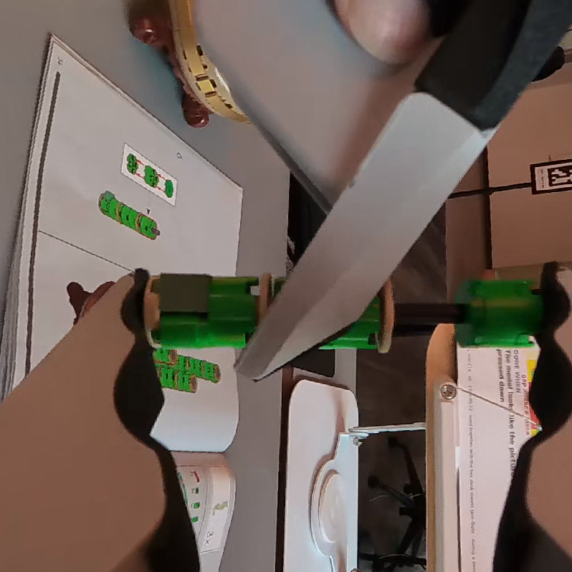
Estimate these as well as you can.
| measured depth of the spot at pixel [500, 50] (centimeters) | 9 |
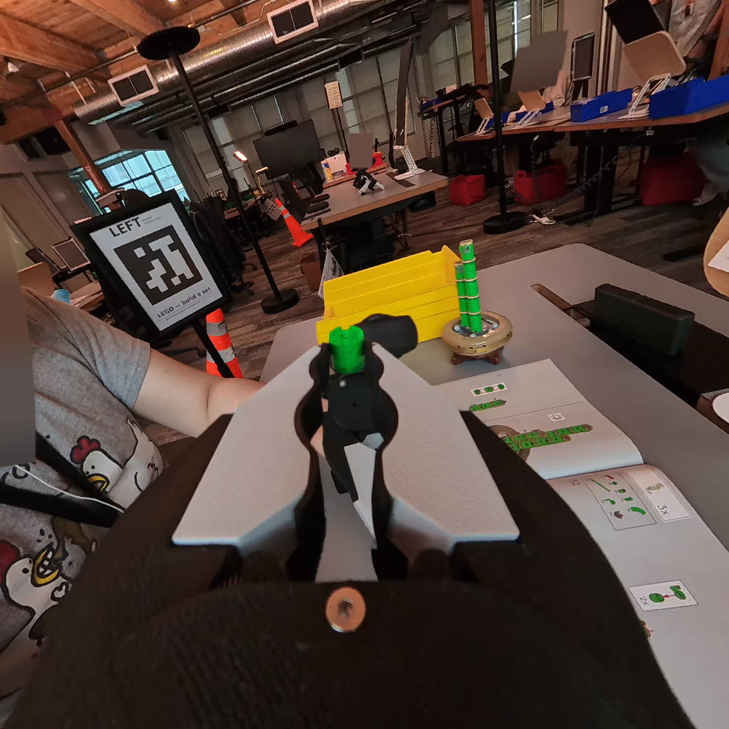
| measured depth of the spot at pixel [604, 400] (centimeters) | 41 |
